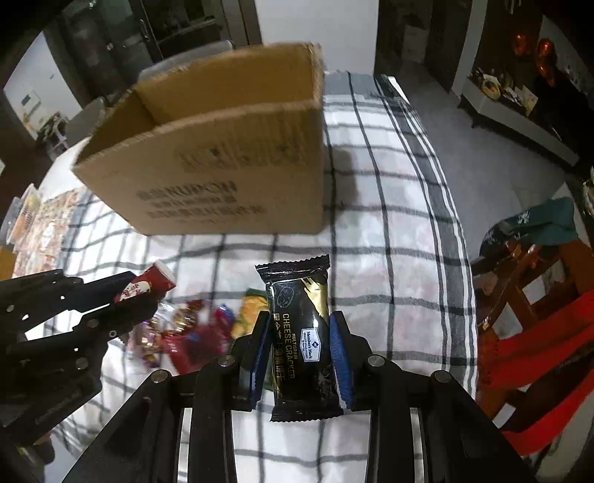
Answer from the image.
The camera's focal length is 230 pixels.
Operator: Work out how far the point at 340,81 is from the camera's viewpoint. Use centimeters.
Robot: 38.0 centimeters
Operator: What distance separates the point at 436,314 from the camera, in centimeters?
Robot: 19.4 centimeters
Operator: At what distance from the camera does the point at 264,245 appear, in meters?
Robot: 0.239 meters
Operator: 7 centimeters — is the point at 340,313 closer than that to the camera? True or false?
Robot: False
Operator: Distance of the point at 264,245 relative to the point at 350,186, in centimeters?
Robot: 12.3 centimeters
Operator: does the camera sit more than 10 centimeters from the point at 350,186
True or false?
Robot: True
